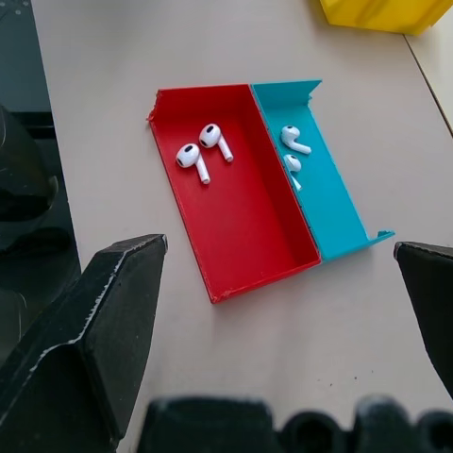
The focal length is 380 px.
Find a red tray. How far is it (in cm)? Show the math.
Pixel: (246, 226)
Opposite edges: (177, 200), (279, 162)
Apparent span = sqrt((279 - 177)^2 + (200 - 162)^2) = 109 px
Real span: about 7.9 cm
Depth = focal length * real span / apparent span = 380 * 7.9 / 109 = 27.5 cm
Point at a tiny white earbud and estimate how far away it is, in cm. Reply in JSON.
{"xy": [190, 155], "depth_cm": 26.4}
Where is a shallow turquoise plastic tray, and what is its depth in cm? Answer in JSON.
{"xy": [336, 226], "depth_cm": 30.2}
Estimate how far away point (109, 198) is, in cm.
24.5
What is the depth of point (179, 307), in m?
0.237
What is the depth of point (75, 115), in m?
0.256
